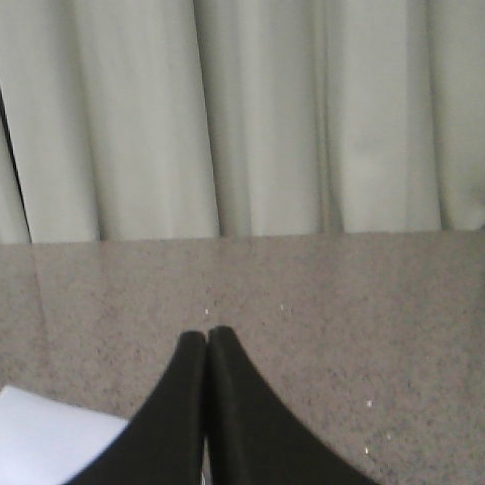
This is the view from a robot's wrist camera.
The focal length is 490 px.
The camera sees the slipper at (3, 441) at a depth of 10 in.
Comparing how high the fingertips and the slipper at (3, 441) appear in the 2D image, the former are higher.
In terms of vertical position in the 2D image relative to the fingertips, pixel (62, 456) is further down.
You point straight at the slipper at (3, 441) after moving 4 in left and 5 in down.
